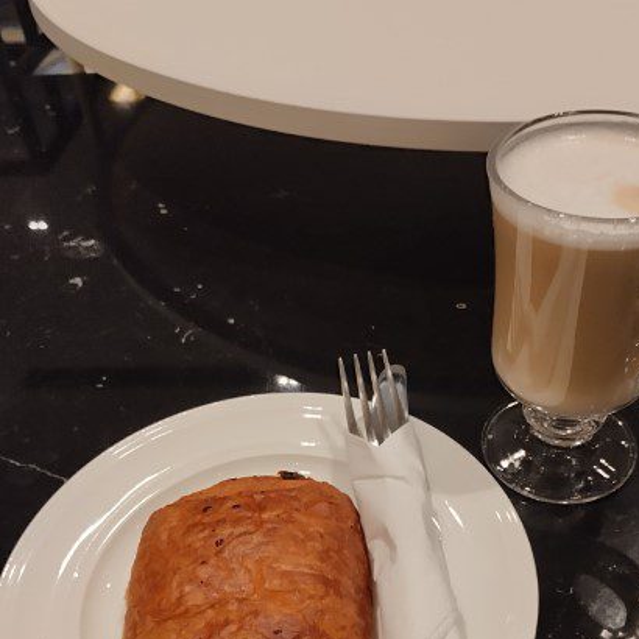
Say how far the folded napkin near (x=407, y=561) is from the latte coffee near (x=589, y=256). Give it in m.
0.131 m

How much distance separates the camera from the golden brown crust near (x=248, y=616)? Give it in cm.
47.0 cm

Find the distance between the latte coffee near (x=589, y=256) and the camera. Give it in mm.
500 mm

